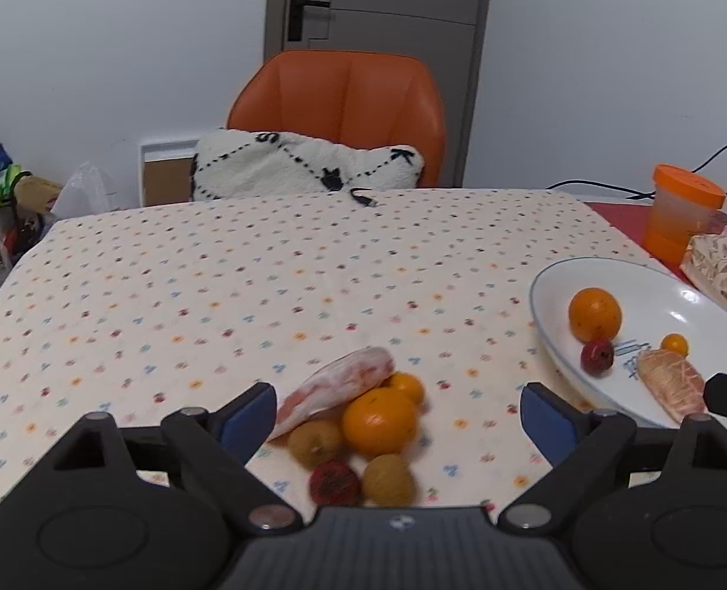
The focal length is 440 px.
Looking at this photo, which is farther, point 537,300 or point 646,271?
point 646,271

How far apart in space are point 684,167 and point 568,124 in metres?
0.47

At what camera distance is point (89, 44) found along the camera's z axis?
1193mm

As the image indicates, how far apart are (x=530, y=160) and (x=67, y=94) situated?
1.77 meters

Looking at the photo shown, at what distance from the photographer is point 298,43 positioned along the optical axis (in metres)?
1.43

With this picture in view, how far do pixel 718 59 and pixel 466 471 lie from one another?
103.2 centimetres

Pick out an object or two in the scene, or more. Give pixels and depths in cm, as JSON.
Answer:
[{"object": "peeled pomelo wedge", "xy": [335, 385], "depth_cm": 21.5}, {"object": "orange chair", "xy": [340, 110], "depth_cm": 92.1}, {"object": "small kumquat", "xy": [409, 385], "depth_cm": 24.1}, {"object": "dark red fruit", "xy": [335, 482], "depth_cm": 18.8}]

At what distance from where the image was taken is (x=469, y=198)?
0.55 m

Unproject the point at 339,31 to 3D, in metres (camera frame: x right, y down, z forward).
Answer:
(-0.110, -0.993, 1.439)

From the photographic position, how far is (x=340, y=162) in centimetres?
85.2

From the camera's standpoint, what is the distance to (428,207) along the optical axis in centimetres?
51.4

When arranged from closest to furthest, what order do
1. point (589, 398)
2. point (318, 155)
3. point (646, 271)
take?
point (589, 398) < point (646, 271) < point (318, 155)

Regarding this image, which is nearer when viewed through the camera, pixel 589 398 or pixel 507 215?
pixel 589 398

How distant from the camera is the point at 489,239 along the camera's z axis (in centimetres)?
44.5

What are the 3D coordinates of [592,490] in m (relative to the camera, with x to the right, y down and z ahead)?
(0.039, 0.035, 0.064)

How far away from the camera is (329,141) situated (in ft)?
3.08

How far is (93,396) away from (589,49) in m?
1.39

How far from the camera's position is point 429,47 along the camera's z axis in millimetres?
1548
